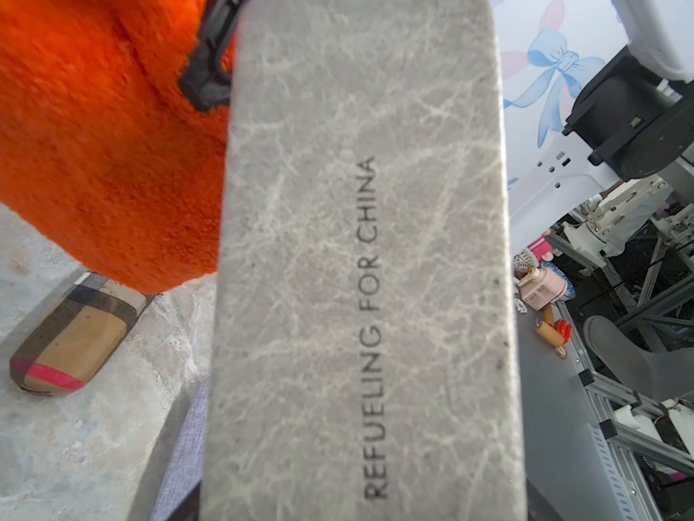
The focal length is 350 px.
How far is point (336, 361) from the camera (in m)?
0.070
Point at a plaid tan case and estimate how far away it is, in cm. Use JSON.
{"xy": [64, 352], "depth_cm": 28.8}
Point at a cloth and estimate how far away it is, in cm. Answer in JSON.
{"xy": [33, 51], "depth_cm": 8.9}
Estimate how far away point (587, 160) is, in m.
0.345
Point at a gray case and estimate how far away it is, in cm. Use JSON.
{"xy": [363, 469], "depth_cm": 6.6}
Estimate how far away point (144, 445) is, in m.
0.308
